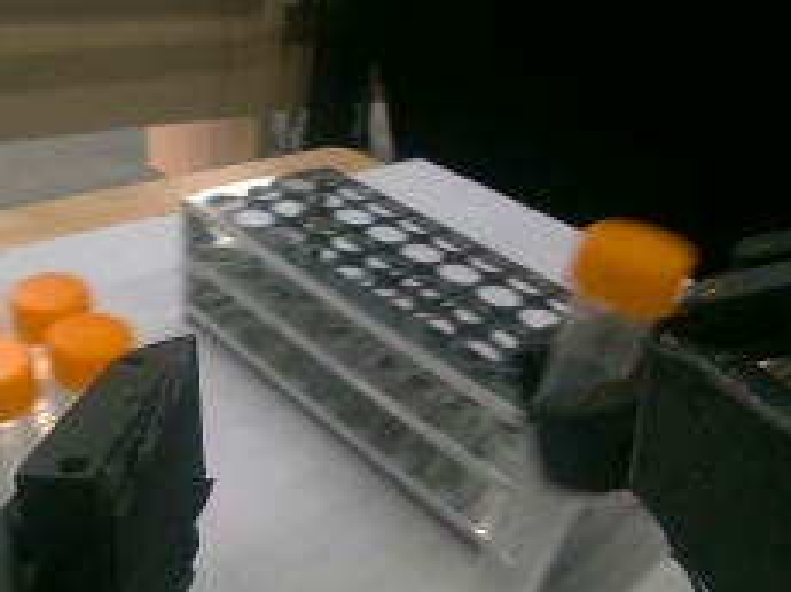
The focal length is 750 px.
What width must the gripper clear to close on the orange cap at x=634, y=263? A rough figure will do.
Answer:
~2 cm
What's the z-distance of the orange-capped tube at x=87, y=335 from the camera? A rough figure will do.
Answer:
~18 cm
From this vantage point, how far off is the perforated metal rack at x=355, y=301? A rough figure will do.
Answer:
~31 cm
